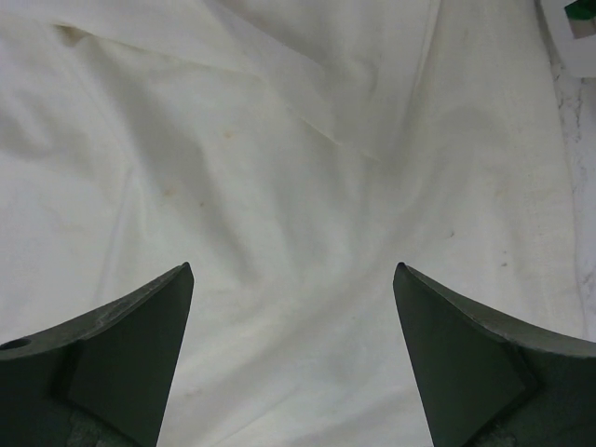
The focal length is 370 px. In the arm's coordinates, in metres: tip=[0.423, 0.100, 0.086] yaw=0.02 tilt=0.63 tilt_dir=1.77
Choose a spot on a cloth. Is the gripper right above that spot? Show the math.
Cloth: at (292, 148)
Spot straight below the gripper: (308, 228)
Error right in the image ≈ -0.009 m
Error up in the image ≈ 0.048 m
Image right, in the arm's axes = (cos(yaw), sin(yaw)) = (cos(0.02), sin(0.02)) = (1.000, 0.020)
Image up, in the arm's axes = (-sin(yaw), cos(yaw)) = (-0.020, 1.000)
Move = error right · image right + error up · image up = -0.009 · (1.000, 0.020) + 0.048 · (-0.020, 1.000) = (-0.010, 0.048) m
Goal = tip + move = (0.423, 0.100) + (-0.010, 0.048) = (0.413, 0.148) m
Distance to move = √((-0.010)² + 0.048²) = 0.049 m
Lined up (within 0.02 m)? 0.049 ≥ 0.02, so no
